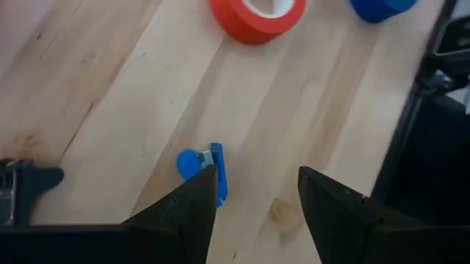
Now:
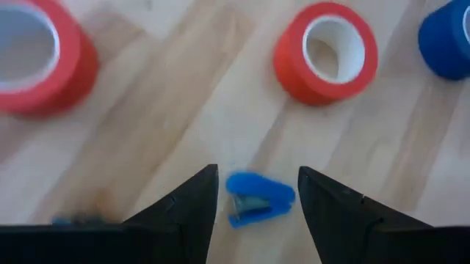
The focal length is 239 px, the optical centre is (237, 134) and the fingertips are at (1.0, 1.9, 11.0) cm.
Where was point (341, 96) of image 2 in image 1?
[277, 31]
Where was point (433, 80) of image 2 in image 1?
[357, 22]
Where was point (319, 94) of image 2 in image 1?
[254, 28]
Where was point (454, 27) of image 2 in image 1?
out of view
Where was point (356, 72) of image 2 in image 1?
[291, 4]
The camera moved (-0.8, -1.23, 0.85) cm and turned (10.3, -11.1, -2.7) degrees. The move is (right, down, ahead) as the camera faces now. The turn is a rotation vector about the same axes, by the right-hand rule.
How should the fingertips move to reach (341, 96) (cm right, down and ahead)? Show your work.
In image 1: (277, 31)
Lens distortion: small
Without the rotation = (277, 31) rotated by (-10.3, 11.1, 2.7) degrees = (327, 78)
Disparity in y = 78 - 96 = -18 px
Pixels from centre = 78 - 134 = -56 px
Depth = (focal length * move down - pixels from centre * move ahead) / disparity = (239 * (-1.23) - (-56) * 0.85) / (-18) = (-293.97 - (-47.6)) / (-18) = -246.37 / (-18) = 13.7 cm
Right of the camera = (x - centre x) * depth / focal length = (341 - 237) * 13.7 / 239 = 6.0 cm
Down from the camera = (y - centre y) * depth / focal length = (96 - 134) * 13.7 / 239 = -2.2 cm
Offset = (right, down, depth) - fingertips = (6.0, -2.2, 13.7) - (1.0, 1.9, 11.0) = (5.0, -4.1, 2.7) cm
Is that point where the fingertips would close? no
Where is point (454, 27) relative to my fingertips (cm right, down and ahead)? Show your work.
In image 1: out of view, so can't triangulate
Depth ≈ 16.4 cm
Right of the camera ≈ 15.2 cm
Down from the camera ≈ -7.4 cm
Offset = (right, down, depth) - fingertips = (15.2, -7.4, 16.4) - (1.0, 1.9, 11.0) = (14.2, -9.3, 5.4) cm
Is that point where the fingertips would close? no
